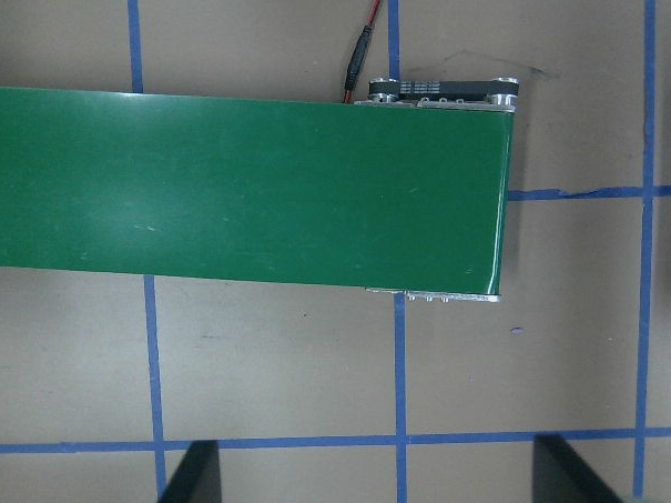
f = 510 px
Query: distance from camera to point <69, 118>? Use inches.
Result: About 16.8 in
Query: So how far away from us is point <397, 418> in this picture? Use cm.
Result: About 51.4 cm
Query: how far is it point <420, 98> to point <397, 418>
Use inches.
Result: About 12.1 in
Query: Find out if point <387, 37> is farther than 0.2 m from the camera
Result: Yes
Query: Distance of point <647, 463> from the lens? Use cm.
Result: About 51.4 cm
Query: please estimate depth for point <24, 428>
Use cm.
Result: About 52.2 cm
